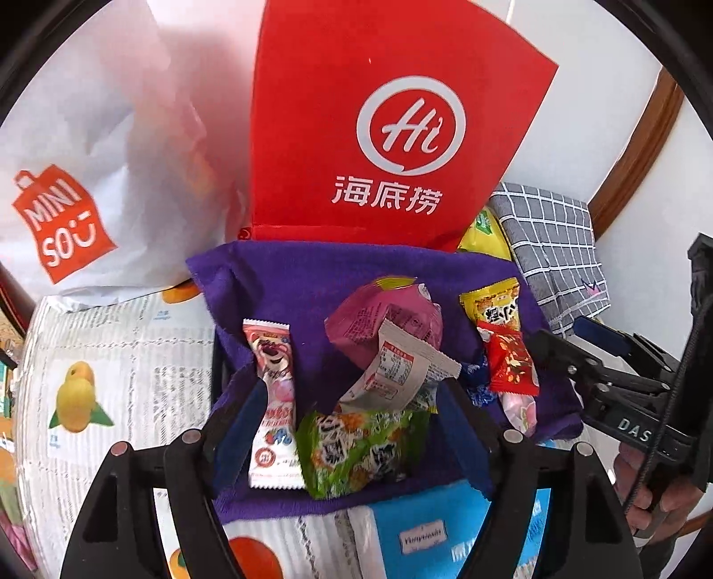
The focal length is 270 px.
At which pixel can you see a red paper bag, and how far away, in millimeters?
(383, 125), 158 millimeters

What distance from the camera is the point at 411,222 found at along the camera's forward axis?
24.2 cm

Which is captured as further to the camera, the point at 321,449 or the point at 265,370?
the point at 265,370

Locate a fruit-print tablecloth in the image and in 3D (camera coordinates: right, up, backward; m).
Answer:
(120,370), at (-0.189, -0.050, -0.162)

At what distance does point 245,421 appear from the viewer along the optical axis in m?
0.087

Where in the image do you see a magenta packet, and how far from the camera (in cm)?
(383, 316), 18.1 cm

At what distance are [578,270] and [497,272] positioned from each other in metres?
0.236

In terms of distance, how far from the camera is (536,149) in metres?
0.301

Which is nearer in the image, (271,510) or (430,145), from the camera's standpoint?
(271,510)

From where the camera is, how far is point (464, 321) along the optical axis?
26.8 cm

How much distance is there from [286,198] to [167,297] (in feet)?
0.459

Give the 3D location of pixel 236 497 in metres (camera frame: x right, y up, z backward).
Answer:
(-0.063, -0.104, -0.116)

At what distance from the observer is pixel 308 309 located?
0.235 m

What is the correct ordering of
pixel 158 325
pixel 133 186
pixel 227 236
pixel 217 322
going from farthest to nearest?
pixel 227 236, pixel 158 325, pixel 217 322, pixel 133 186

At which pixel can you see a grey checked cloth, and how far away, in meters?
(553,250), 0.336 meters

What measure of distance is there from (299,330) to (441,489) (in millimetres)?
159

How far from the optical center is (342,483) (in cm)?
13.0

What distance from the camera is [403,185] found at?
207 mm

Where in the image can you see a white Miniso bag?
(80, 178)

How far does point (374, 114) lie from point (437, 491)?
23.8 centimetres

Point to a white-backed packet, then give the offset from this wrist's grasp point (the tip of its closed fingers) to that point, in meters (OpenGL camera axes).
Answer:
[392, 370], offset (0.026, -0.003, -0.038)

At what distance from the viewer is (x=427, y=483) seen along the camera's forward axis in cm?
13.5

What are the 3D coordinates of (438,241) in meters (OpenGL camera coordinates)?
(0.091, 0.072, -0.270)
